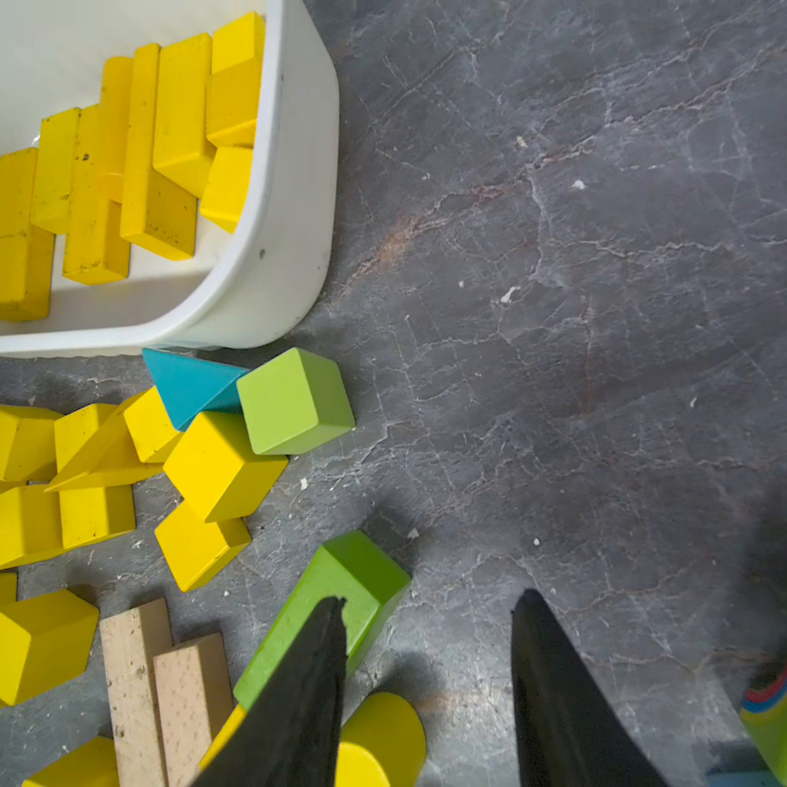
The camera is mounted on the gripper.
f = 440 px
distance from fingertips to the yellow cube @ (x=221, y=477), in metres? approx. 0.109 metres
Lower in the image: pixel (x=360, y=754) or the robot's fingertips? pixel (x=360, y=754)
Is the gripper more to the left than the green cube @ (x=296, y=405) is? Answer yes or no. no
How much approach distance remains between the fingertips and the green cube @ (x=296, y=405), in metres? approx. 0.079 metres
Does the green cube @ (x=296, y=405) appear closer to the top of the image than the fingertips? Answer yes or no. yes
